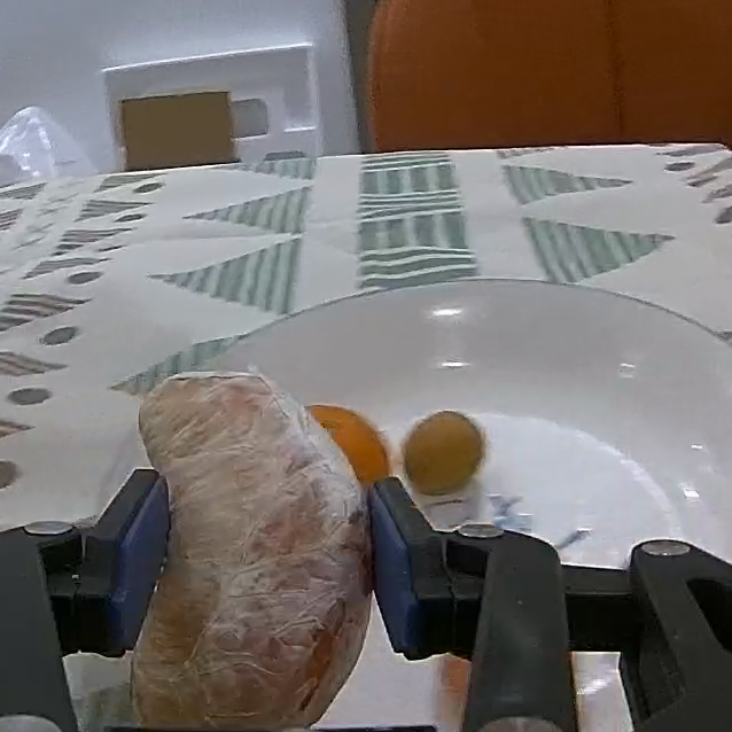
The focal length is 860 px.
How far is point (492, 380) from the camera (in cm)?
29.1
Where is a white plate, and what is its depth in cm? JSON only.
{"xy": [625, 421], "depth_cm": 26.1}
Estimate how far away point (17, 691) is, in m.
0.062
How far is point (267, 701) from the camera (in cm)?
10.3
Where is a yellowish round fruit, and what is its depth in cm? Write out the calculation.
Position in the image: (441, 452)
Edges: (415, 426), (470, 480)
Size in the image = √((470 - 415)² + (480 - 426)²) = 77 px
Actual size ≈ 2.4 cm
Depth = focal length × actual size / size in the image = 860 × 2.4 / 77 = 26.8 cm
